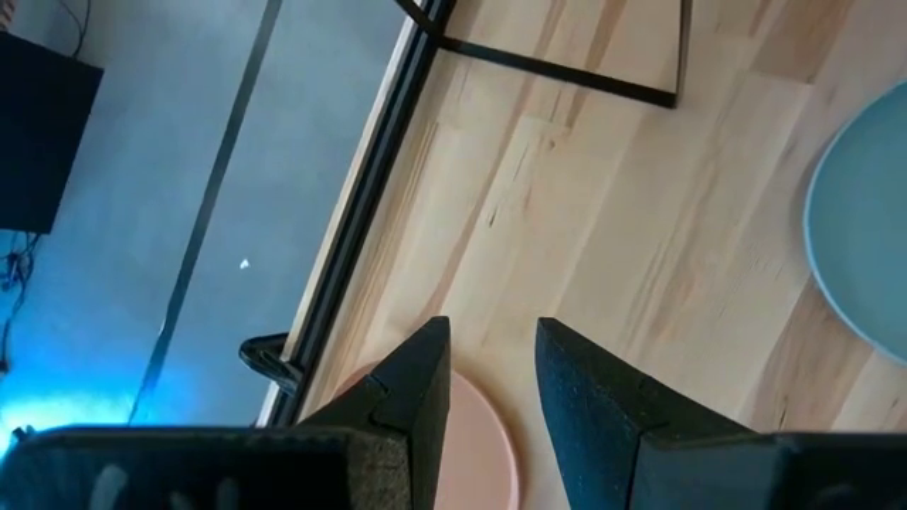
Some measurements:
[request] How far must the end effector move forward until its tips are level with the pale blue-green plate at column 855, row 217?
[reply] roughly 0.170 m
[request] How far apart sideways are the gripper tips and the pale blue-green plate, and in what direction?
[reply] right: 0.229 m
